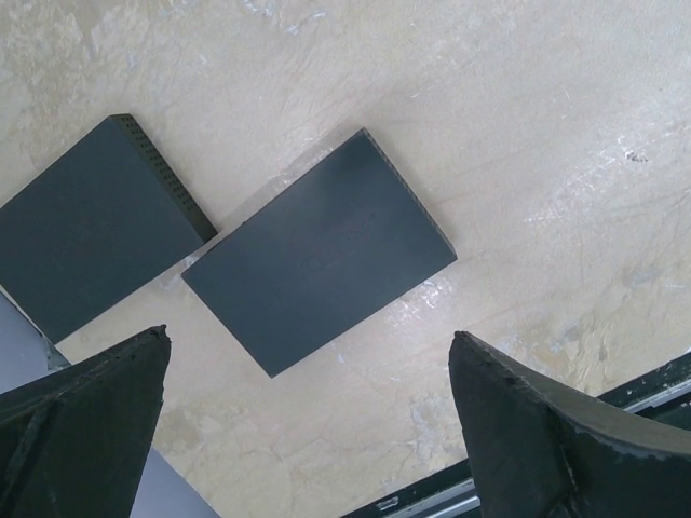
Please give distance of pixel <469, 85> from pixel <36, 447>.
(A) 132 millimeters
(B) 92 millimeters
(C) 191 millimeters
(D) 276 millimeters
(D) 276 millimeters
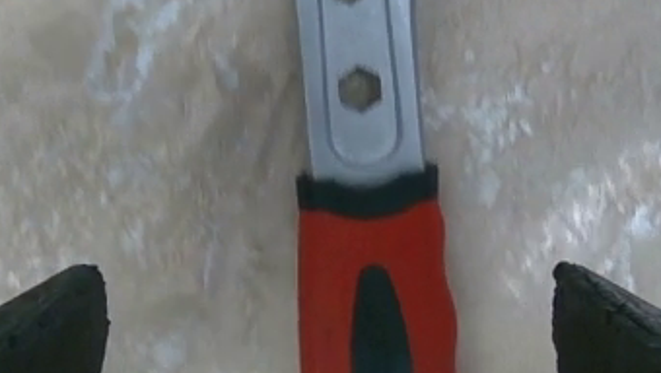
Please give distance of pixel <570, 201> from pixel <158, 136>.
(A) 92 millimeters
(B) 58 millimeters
(A) 92 millimeters
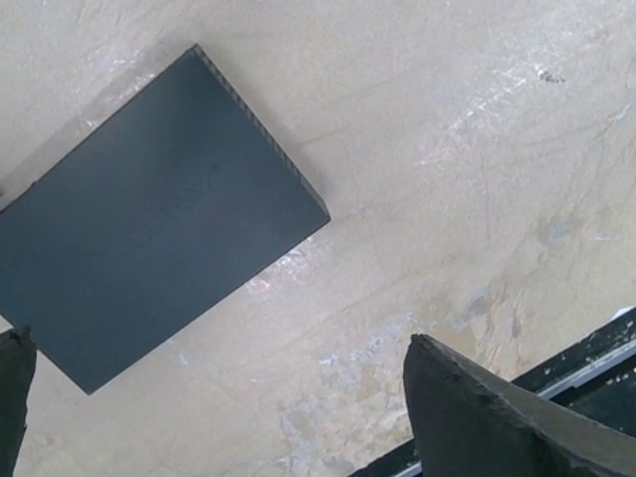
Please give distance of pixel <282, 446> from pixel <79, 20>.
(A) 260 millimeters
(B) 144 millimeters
(A) 260 millimeters
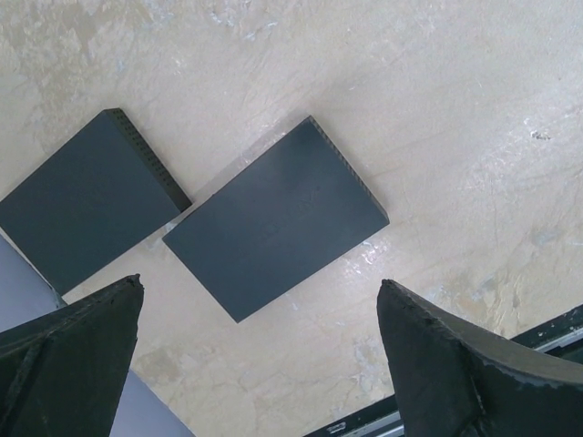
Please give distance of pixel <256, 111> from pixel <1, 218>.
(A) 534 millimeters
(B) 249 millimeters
(B) 249 millimeters
